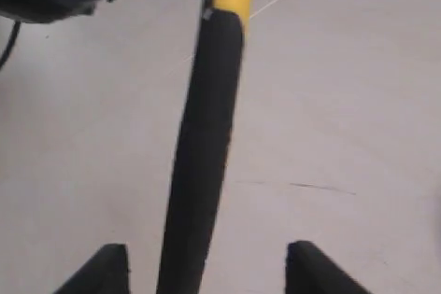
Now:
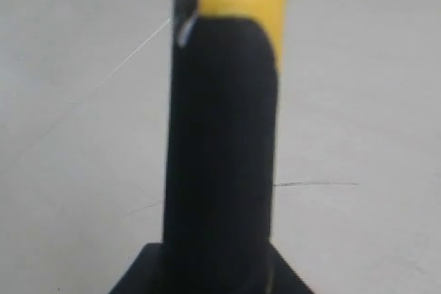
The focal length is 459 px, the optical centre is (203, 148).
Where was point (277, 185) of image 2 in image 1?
[292, 183]
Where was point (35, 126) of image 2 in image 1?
[104, 101]
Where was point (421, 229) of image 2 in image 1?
[394, 236]
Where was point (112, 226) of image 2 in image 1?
[158, 193]
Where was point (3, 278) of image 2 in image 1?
[66, 218]
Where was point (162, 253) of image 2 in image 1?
on the gripper
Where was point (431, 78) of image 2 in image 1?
[435, 122]
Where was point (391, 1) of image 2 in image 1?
[422, 49]
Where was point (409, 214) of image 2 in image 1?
[388, 223]
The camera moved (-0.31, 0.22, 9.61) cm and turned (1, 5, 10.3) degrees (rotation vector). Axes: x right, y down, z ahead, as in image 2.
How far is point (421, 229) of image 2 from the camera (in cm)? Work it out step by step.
In image 1: (394, 236)
Lens distortion: small
Without the rotation = (394, 236) rotated by (-1, -5, -10.3) degrees = (362, 210)
Shift in x = 362 - 421 = -59 px
Pixels from centre = 362 - 203 = 159 px
Depth = (focal length × move right - pixels from centre × move ahead) / shift = (459 × (-0.31) - 159 × 9.61) / (-59) = (-142.29 - 1527.99) / (-59) = -1670.28 / (-59) = 28.3 cm
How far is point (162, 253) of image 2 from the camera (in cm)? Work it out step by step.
In image 1: it moves with the camera, so can't triangulate
Depth ≈ 10.7 cm
